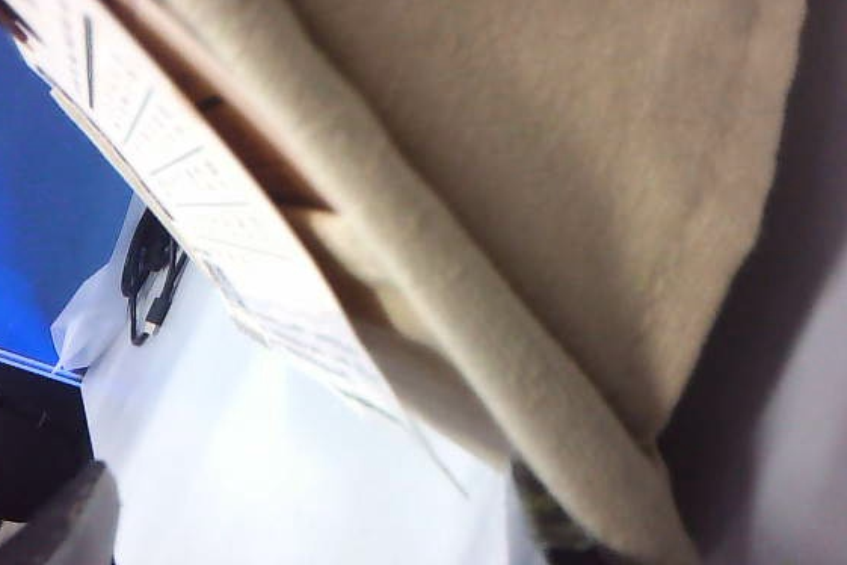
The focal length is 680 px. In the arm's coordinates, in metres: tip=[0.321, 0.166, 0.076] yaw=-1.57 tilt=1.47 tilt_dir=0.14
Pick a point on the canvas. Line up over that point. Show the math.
Canvas: at (562, 142)
Where the gripper would land: below the image
Offset right in the image ≈ 0.048 m
Offset up in the image ≈ 0.030 m
Image right, in the arm's axes = (cos(yaw), sin(yaw)) = (cos(-1.57), sin(-1.57)) = (0.001, -1.000)
Image up, in the arm's axes = (-sin(yaw), cos(yaw)) = (1.000, 0.001)
Move = offset right · image right + offset up · image up = 0.048 · (0.001, -1.000) + 0.030 · (1.000, 0.001) = (0.030, -0.048) m
Goal = tip + move = (0.321, 0.166) + (0.030, -0.048) = (0.351, 0.118) m
Length of the move = √(0.030² + (-0.048)²) = 0.057 m
Lined up already (within 0.02 m)? 0.057 ≥ 0.02, so no
